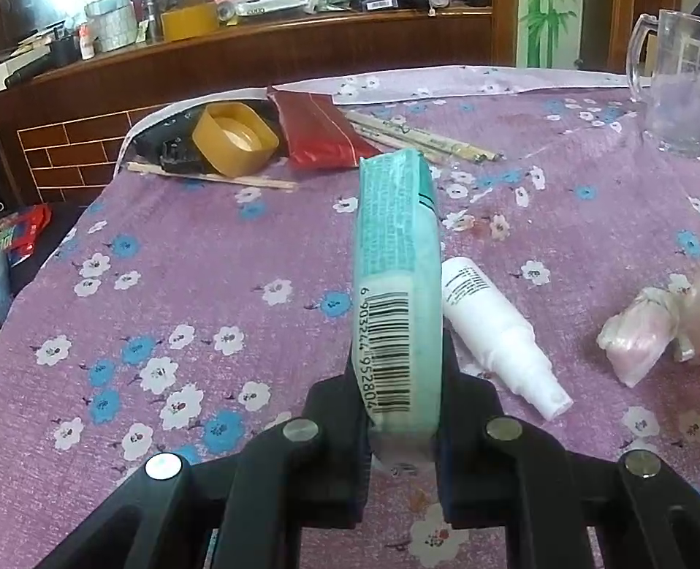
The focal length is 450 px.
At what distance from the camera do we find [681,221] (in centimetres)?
28.0

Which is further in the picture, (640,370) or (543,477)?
(640,370)

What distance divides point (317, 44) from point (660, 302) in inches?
26.56

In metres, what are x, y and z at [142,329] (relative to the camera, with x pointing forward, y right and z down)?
(0.252, -0.126, 0.030)

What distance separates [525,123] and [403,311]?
0.436 m

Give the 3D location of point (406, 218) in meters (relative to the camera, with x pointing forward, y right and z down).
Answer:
(0.101, 0.013, -0.015)

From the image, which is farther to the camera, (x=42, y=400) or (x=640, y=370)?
(x=42, y=400)

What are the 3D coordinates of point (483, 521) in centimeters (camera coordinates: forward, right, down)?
(6.7, 2.1, 4.1)

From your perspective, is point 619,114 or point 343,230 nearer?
point 343,230

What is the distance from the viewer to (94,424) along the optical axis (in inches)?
7.88

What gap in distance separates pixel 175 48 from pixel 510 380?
0.764 metres

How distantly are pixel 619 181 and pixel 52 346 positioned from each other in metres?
0.455

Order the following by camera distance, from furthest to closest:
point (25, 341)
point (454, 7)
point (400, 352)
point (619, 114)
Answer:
point (454, 7) → point (619, 114) → point (25, 341) → point (400, 352)

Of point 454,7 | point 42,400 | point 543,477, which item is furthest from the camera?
point 454,7

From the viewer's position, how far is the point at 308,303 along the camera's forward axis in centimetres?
26.1

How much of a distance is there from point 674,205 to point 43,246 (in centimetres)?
101.3

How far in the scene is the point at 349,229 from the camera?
313 mm

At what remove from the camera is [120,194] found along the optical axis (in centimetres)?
38.0

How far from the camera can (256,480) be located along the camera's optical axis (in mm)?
67

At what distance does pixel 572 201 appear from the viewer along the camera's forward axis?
1.028 feet

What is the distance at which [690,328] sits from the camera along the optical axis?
0.596ft

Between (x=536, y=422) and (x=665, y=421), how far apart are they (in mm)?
65

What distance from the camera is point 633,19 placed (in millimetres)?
633
